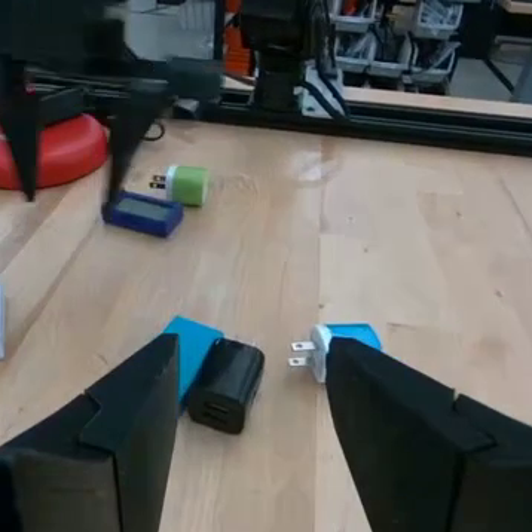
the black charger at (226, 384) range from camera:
9.9 inches.
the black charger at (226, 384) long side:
1.8 inches.
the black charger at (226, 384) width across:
1.2 inches.
